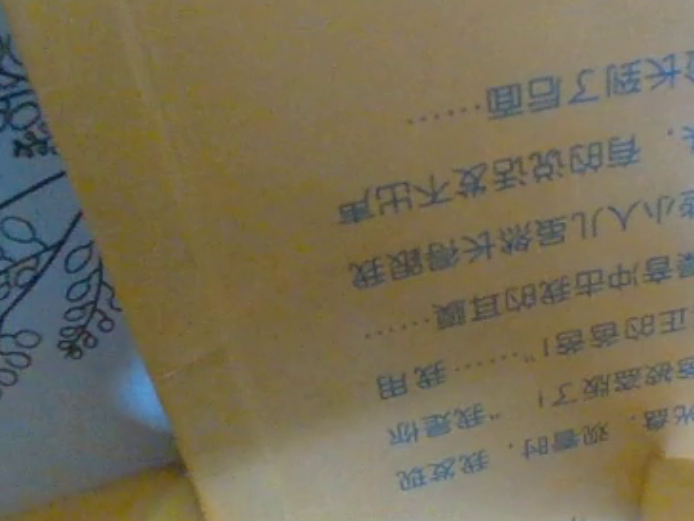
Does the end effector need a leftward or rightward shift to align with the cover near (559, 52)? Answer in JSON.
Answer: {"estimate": "right"}
